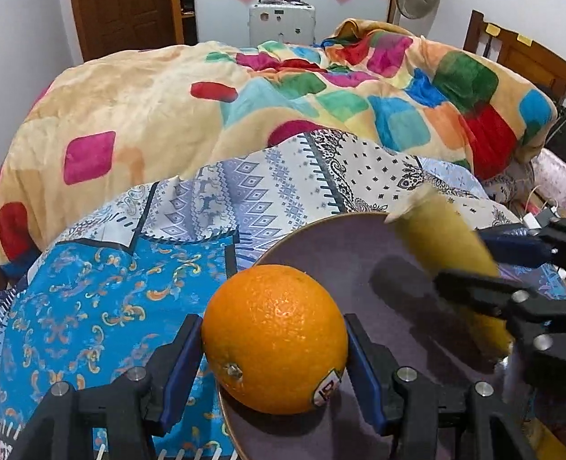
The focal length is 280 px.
Prompt: Calculate the distance from the spot at pixel (x=192, y=398) to the spot at pixel (x=96, y=66). In cm, please. Tell me briefly.
Response: About 66.5cm, straight-line.

Prompt: please estimate depth for the spot at pixel (x=500, y=287)
In cm, please. Tell me briefly.
Response: Roughly 9.3cm.

Prompt: What's the depth of the spot at pixel (x=183, y=28) in this frame? In cm, please. Tell me briefly.
Response: Approximately 138.4cm.

Prompt: What distance separates the spot at pixel (x=488, y=343) from the camera? In cm, please. Tell me briefly.
Response: About 11.6cm.

Prompt: So how far away from us is the spot at pixel (x=192, y=398) in this picture? In cm, please. Tell me briefly.
Response: About 12.4cm.

Prompt: I need to know which is nearer the camera, the spot at pixel (x=298, y=50) or the spot at pixel (x=449, y=59). Tell me briefly.
Response: The spot at pixel (x=449, y=59) is closer.

Prompt: How far is the spot at pixel (x=298, y=50) from the spot at pixel (x=449, y=59)? In cm, please. Tell me briefly.
Response: It comes to 49.6cm.

